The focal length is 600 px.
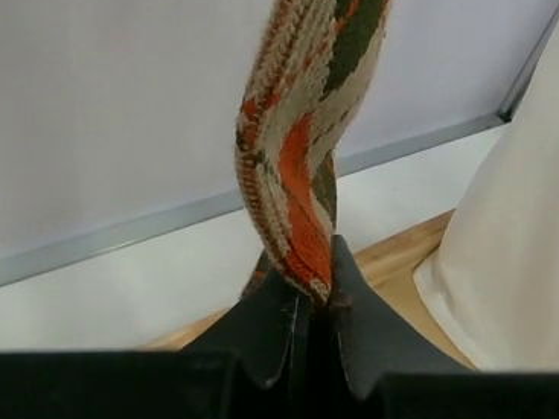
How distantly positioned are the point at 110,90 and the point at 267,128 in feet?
1.154

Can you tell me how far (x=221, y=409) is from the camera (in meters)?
0.037

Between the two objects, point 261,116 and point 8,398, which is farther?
point 261,116

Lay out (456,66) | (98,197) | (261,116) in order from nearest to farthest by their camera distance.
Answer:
(261,116)
(98,197)
(456,66)

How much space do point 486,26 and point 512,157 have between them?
29.5 cm

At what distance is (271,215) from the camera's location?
9.4cm

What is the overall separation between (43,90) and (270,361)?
35.2 centimetres

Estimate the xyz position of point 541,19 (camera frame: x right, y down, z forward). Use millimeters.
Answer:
(317, -230, 689)

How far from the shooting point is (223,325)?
0.093m

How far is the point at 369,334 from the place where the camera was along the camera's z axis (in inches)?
3.41

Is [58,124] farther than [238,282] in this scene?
No

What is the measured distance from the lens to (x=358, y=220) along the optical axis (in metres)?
0.565

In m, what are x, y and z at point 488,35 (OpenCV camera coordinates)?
(0.235, -0.195, 0.647)

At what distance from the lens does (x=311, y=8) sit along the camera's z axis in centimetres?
7.7

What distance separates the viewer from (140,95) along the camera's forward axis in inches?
16.86

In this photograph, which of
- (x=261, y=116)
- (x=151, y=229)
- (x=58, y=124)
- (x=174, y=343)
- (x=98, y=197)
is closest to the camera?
(x=261, y=116)

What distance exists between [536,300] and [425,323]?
9.4 centimetres

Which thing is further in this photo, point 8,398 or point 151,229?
point 151,229

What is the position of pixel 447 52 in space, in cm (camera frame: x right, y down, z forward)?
(18.0, -16.8, 62.1)

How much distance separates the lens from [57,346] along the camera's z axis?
1.361 ft

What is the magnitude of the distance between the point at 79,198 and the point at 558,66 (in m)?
0.354

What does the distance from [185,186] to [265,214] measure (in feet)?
1.451

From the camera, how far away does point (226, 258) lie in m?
0.500
